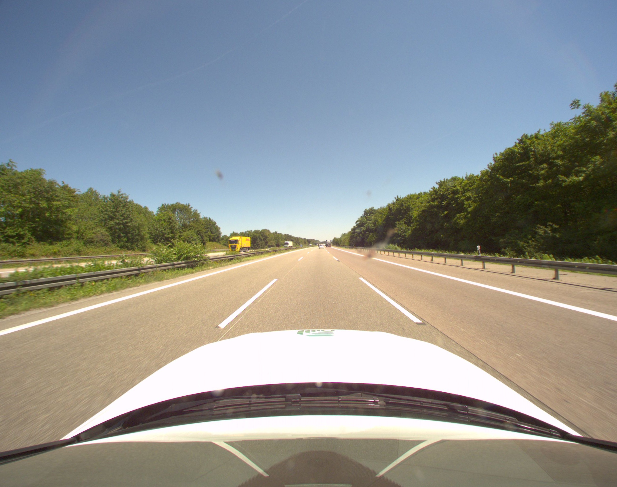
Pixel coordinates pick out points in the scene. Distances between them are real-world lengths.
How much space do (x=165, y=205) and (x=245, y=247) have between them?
23.2 metres

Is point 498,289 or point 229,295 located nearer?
point 229,295

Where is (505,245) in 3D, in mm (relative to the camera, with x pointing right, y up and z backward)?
(17016, -266, -20418)

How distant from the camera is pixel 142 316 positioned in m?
5.09

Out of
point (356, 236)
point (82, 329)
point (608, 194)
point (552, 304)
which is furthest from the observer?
point (356, 236)

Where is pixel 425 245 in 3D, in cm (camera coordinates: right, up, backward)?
(1828, -60, -3737)

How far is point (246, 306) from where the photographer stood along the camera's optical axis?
18.7 ft

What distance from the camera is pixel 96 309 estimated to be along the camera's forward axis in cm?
568

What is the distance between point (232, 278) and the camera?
418 inches

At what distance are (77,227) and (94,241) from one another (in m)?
3.19

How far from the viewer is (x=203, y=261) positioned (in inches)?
641

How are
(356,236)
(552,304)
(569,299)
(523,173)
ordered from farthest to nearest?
(356,236) → (523,173) → (569,299) → (552,304)

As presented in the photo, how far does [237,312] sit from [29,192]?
3577 centimetres

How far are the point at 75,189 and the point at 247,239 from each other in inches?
1331

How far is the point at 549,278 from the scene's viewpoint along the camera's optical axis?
9.62 metres

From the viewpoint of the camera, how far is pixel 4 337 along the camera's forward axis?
3.97m

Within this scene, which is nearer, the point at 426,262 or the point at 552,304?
the point at 552,304

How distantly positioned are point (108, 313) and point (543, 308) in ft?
32.8

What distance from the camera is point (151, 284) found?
384 inches

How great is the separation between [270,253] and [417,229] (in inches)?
1033

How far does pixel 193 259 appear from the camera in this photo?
14.7 metres

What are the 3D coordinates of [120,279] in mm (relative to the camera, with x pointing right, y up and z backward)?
(-7955, -1505, -9527)

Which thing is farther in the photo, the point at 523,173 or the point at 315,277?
the point at 523,173
